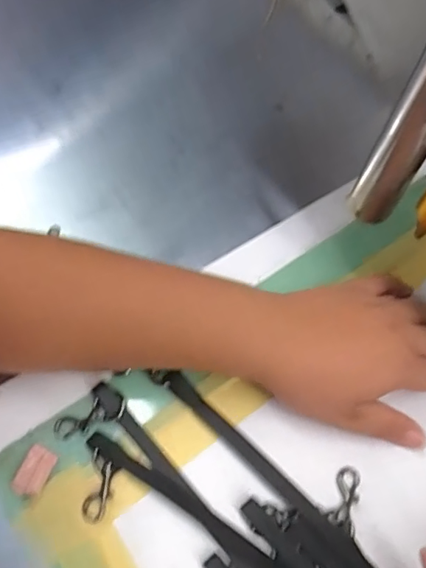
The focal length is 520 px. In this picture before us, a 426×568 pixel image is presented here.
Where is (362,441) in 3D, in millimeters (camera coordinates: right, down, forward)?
(104, 113, 364)

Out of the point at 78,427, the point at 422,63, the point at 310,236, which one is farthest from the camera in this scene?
the point at 310,236

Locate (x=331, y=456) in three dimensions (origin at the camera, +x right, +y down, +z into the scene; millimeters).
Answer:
(81, 122, 357)

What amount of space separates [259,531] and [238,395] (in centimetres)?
9.2

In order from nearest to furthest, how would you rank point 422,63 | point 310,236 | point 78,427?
point 422,63
point 78,427
point 310,236

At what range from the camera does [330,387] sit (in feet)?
1.10

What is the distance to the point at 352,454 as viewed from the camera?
0.36 metres

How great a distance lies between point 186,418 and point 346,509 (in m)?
0.12

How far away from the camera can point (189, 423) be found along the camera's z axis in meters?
0.36

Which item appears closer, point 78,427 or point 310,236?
point 78,427

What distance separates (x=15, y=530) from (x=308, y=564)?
18.9cm

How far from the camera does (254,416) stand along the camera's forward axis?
36.7 cm

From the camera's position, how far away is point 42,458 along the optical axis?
338mm

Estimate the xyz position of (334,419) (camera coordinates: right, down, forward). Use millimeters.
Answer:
(81, 93, 346)

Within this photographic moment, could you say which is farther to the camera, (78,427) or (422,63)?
(78,427)

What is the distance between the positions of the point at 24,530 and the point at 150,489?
3.35 inches

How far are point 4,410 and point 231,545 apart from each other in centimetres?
18.0

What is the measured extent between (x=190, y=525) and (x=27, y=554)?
0.11 m

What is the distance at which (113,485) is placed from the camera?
33.4 centimetres

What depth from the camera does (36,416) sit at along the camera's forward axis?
0.35 meters

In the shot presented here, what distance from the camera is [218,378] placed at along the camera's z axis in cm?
37.7

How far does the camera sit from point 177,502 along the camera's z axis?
331 mm
